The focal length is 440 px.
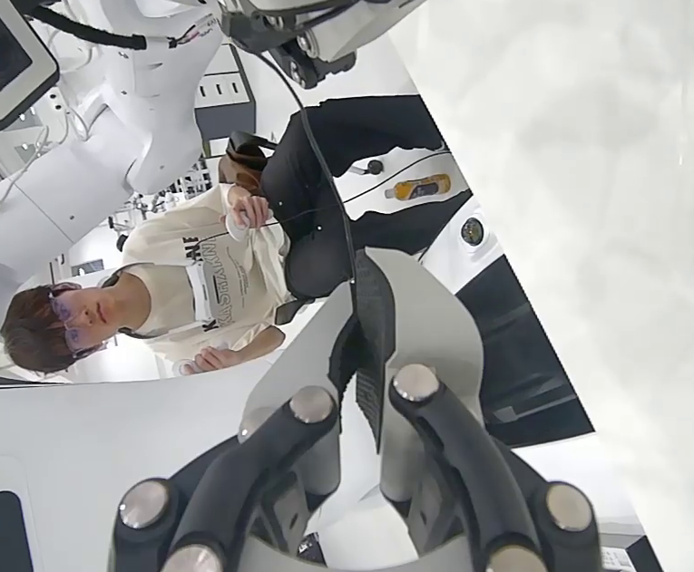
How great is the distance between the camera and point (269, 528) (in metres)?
0.07

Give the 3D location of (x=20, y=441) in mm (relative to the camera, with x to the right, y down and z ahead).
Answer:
(-261, 125, 353)

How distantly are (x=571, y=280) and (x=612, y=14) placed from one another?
15.6cm

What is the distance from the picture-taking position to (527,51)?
0.25 m

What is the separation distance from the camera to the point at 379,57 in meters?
1.59

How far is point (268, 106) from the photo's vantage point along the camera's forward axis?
330.6cm

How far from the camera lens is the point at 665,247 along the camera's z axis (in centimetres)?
20.7

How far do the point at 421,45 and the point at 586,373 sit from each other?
285 mm

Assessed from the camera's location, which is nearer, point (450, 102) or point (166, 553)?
point (166, 553)

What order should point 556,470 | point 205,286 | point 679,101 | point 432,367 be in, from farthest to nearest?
point 205,286 → point 556,470 → point 679,101 → point 432,367

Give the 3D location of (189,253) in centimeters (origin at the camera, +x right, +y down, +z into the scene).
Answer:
(-38.3, -6.4, 103.7)

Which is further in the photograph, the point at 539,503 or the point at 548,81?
the point at 548,81

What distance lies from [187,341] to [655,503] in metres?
0.94

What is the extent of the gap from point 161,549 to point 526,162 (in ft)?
0.93

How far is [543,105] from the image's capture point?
25.3 cm

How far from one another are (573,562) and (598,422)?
0.868ft

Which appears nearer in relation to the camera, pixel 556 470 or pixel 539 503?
pixel 539 503

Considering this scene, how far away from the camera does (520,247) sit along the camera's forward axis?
312 millimetres

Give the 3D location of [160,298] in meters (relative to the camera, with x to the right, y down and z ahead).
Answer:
(-0.416, 0.039, 0.964)

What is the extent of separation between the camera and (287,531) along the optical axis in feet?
0.26

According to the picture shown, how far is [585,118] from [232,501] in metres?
0.25

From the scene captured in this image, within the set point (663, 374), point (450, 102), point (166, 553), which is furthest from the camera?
point (450, 102)

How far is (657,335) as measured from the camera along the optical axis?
227 mm
